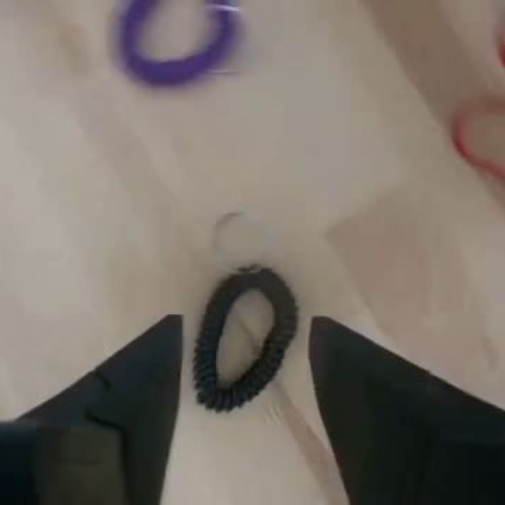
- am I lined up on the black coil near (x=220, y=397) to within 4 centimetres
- No
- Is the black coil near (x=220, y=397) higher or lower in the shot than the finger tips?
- Lower
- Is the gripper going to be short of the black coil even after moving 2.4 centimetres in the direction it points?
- Yes
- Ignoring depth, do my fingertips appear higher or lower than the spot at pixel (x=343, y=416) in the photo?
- Higher
